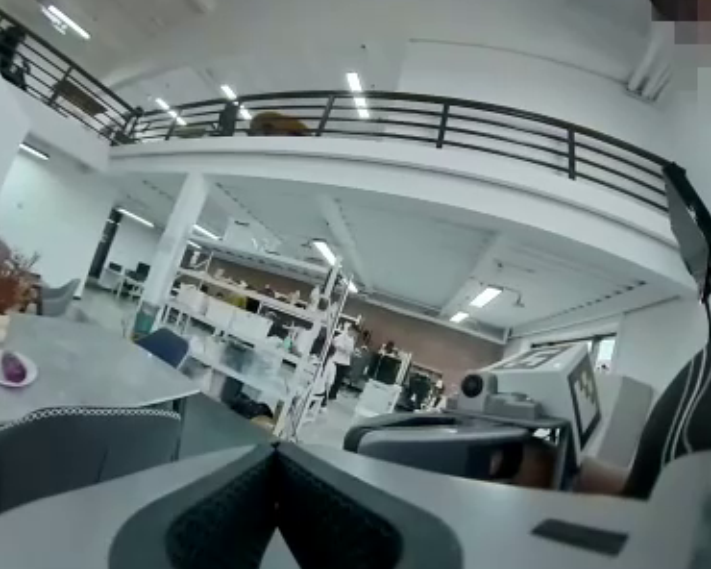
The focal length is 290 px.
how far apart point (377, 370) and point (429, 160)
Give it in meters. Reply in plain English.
Approximately 3.67 m.
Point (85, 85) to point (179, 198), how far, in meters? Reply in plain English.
3.44 m or so.
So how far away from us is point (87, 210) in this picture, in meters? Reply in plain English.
Approximately 4.26 m.
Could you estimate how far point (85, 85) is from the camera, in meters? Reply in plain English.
About 3.15 m from the camera.
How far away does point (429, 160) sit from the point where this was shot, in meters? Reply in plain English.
2.70 m or so.
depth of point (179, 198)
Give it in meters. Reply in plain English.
Depth: 3.19 m.
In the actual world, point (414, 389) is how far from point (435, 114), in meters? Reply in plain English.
Just about 4.87 m.
